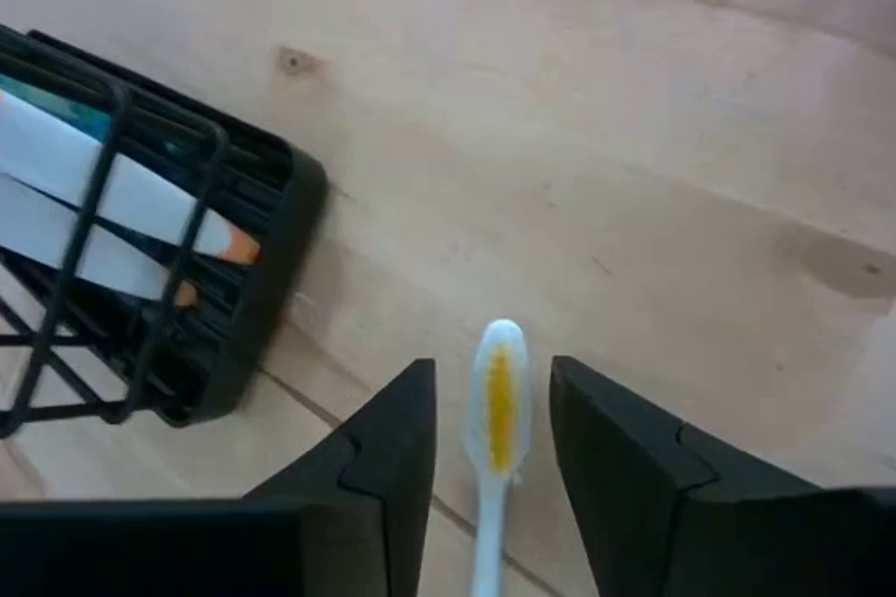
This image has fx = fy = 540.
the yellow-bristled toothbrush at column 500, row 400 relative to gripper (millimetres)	left by 0, down by 6, forward by 4
